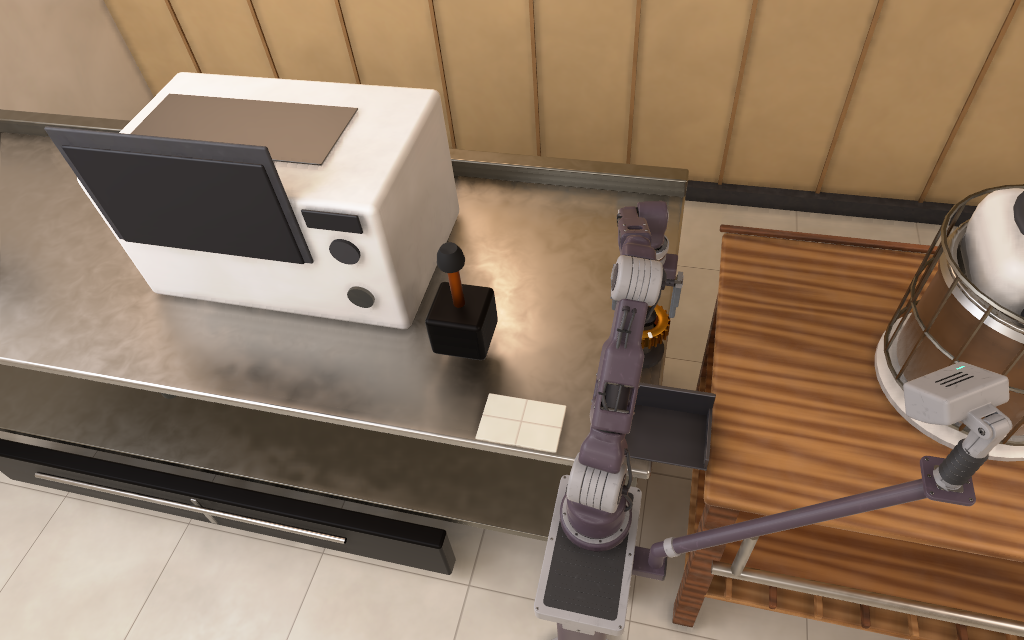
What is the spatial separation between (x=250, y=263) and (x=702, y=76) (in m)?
2.005

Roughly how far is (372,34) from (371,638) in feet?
7.870

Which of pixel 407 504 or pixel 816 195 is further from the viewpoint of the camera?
pixel 816 195

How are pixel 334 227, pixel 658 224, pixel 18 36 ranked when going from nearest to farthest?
pixel 658 224
pixel 334 227
pixel 18 36

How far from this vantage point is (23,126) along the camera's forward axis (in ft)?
7.893

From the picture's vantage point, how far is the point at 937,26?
2.474 meters

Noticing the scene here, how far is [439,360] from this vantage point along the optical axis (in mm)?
1667

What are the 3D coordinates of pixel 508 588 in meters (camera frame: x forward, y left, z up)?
(2.158, 0.011, -0.831)

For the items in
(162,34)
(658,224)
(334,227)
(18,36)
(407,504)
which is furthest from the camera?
(162,34)

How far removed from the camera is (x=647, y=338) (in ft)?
5.008

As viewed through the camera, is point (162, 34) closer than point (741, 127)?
No

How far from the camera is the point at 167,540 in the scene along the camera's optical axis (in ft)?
7.686

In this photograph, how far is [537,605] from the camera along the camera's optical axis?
116.3 centimetres

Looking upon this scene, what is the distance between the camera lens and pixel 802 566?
5.489 feet

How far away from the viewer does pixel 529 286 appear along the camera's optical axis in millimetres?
1802

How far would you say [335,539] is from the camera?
2.061m

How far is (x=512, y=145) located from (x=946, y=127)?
1.802m

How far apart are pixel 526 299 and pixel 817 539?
0.929 metres

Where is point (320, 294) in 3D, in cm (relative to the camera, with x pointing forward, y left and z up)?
(169.3, 46.5, 6.2)

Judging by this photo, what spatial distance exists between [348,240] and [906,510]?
1257 millimetres

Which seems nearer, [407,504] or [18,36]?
[407,504]

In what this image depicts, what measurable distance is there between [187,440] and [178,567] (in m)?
0.427

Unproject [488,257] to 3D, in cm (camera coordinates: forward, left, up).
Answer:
(188.1, 6.3, 16.9)
